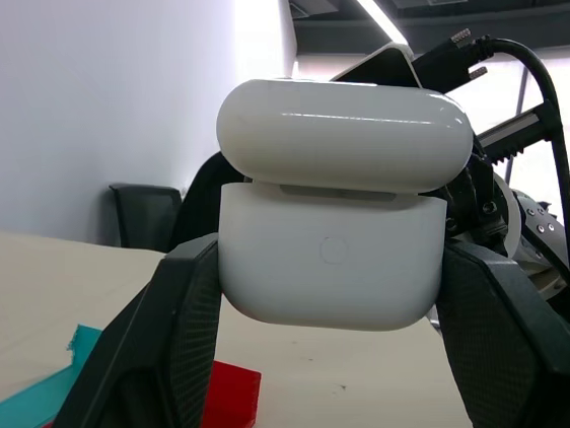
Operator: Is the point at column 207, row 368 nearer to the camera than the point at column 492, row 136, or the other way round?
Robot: point at column 207, row 368
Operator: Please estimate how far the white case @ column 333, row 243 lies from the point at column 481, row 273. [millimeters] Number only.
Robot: 29
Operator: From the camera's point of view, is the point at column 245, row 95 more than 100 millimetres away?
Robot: No
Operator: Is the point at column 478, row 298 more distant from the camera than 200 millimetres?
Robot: No
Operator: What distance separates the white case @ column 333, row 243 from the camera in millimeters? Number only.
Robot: 85
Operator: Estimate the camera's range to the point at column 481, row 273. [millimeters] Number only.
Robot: 72
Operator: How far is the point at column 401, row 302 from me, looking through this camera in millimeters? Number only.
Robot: 82
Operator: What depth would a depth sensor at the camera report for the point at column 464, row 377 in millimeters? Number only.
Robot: 77
